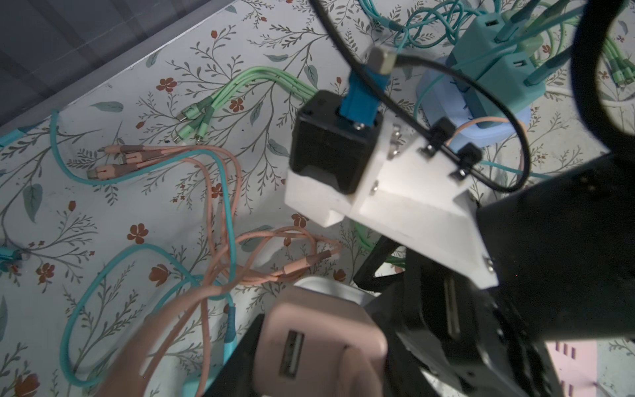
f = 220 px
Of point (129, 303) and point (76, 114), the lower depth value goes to point (129, 303).
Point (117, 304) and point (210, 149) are 14.3 centimeters apart.
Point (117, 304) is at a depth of 18.0 centimeters.
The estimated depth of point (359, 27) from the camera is 28.3 centimeters.
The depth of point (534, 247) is 8.2 centimeters.
